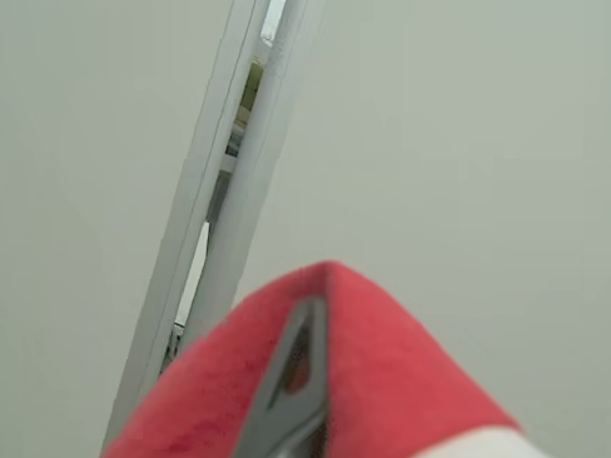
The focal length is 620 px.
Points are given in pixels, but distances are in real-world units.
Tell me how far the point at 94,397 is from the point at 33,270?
0.409 ft

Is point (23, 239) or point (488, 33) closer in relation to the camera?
point (23, 239)

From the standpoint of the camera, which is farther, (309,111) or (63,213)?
(309,111)

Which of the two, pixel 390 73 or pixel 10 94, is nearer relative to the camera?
pixel 10 94

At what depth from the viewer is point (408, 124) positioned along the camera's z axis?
624 millimetres

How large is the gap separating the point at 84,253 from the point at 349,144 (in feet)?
0.868

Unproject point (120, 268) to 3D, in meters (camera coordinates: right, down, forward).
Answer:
(-0.163, 0.035, 0.549)

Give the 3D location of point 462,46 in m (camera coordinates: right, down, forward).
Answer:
(0.160, -0.185, 0.632)

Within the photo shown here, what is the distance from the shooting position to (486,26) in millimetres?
638

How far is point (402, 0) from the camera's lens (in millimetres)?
605

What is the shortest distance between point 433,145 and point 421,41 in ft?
0.335

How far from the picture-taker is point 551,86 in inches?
26.50

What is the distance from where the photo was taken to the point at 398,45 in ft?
1.995

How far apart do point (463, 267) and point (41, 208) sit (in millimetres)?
421

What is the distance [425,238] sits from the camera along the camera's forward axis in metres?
0.645

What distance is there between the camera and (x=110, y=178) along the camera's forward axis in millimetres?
540

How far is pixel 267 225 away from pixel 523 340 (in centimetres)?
34.5

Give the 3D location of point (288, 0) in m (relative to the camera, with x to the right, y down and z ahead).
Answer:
(-0.015, -0.206, 0.575)

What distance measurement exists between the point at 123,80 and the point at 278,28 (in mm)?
146

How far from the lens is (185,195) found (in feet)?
1.852

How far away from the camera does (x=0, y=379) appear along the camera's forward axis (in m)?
0.523
